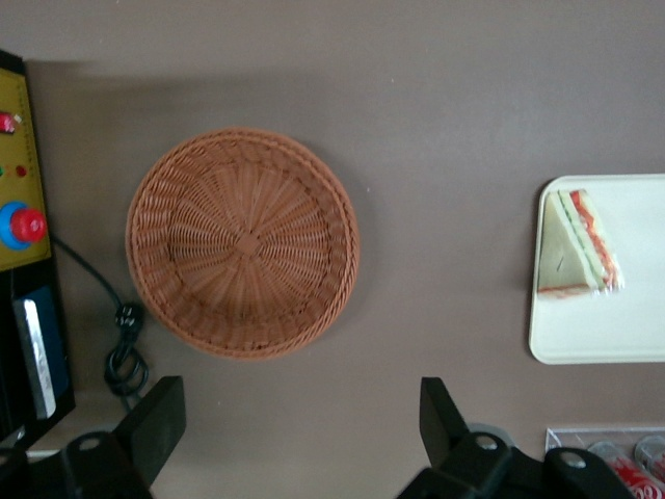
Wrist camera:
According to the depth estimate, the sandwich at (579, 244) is 482 mm from the camera.
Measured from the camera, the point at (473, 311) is 571 mm away.
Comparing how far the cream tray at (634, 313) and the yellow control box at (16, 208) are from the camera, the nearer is the yellow control box.
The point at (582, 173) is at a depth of 534 mm.
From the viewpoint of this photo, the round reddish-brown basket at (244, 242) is 542 mm away.
